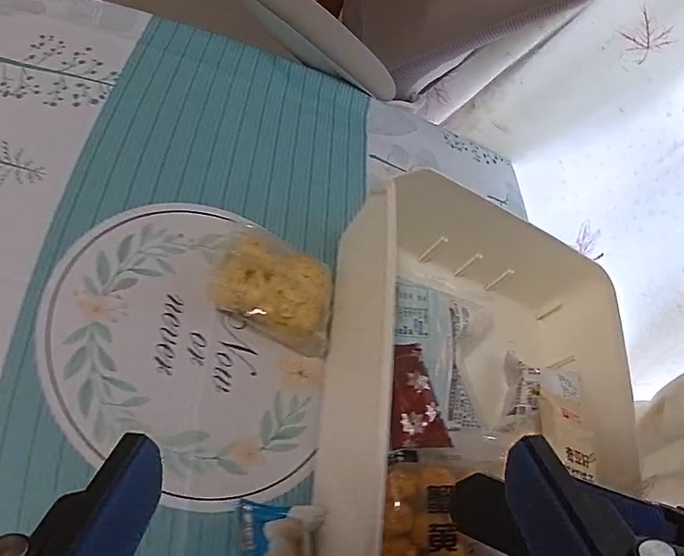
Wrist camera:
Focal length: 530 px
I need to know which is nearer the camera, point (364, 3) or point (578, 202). point (578, 202)
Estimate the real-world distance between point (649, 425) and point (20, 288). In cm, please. 45.5 cm
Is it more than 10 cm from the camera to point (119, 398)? yes
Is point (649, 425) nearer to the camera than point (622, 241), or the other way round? point (649, 425)
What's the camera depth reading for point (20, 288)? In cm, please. 27.7 cm
